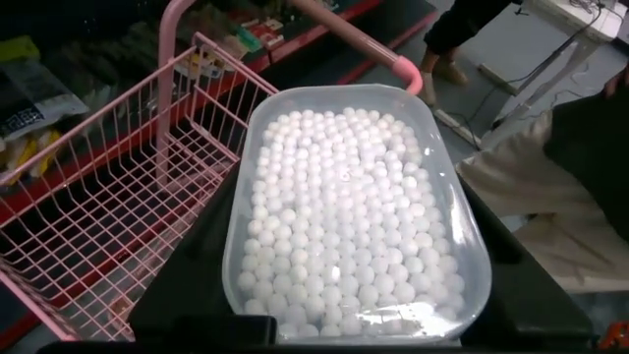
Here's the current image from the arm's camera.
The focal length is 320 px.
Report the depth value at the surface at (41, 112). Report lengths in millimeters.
About 638 millimeters
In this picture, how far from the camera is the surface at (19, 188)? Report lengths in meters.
About 0.649 meters
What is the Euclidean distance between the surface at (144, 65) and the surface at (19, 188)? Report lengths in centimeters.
About 39.7 centimeters
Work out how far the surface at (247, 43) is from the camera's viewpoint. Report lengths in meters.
About 1.001 meters
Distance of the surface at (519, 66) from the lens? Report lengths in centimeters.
About 231.3 centimeters
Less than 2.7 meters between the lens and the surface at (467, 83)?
Yep
